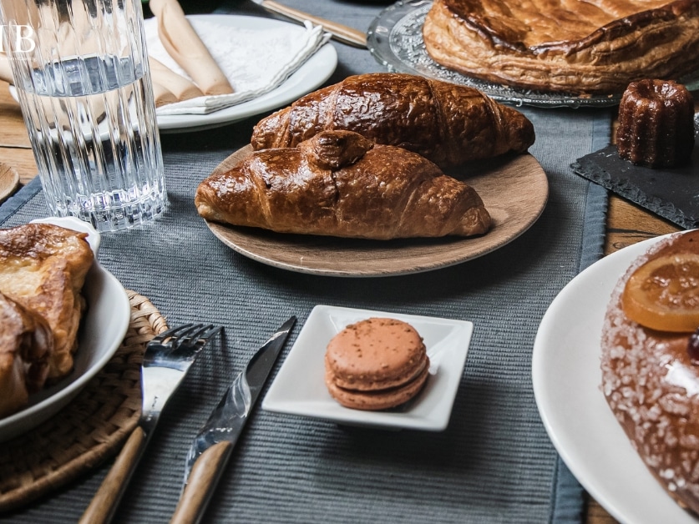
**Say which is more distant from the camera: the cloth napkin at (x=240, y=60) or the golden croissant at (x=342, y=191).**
the cloth napkin

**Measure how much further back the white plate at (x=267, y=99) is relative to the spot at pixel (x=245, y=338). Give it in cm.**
21.8 centimetres

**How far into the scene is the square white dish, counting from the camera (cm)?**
53.1 centimetres

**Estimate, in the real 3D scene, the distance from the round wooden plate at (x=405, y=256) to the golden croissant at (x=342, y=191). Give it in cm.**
5.1 centimetres

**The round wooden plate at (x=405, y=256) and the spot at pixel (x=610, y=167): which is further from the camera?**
the spot at pixel (x=610, y=167)

